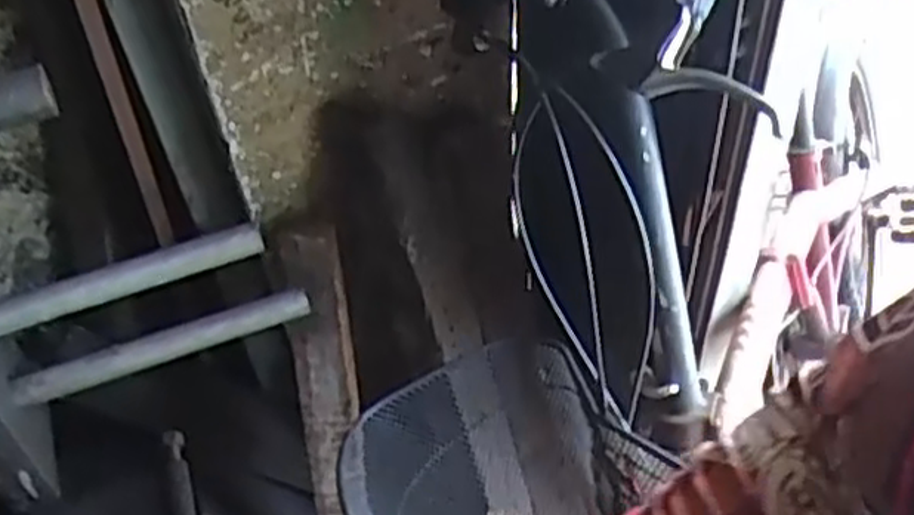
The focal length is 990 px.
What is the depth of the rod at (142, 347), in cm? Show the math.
Edges: (12, 396), (308, 298)
Actual size ≈ 27.1 cm
Size in pixels = √((308 - 12)² + (396 - 298)²) = 312 px
Depth = focal length · actual size / size in pixels = 990 · 27.1 / 312 = 86.0 cm
